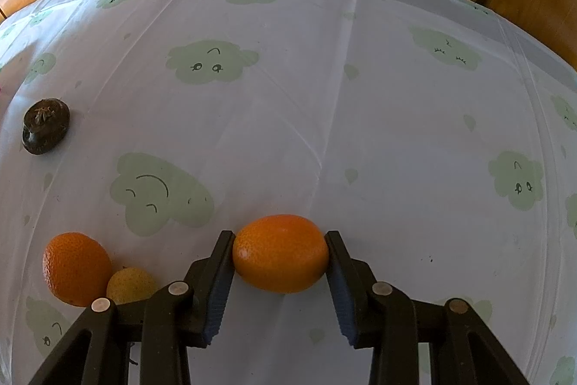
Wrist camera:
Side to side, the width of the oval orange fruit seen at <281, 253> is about 0.038 m.
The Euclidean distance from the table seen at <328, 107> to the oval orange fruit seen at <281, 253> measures 0.092 m.
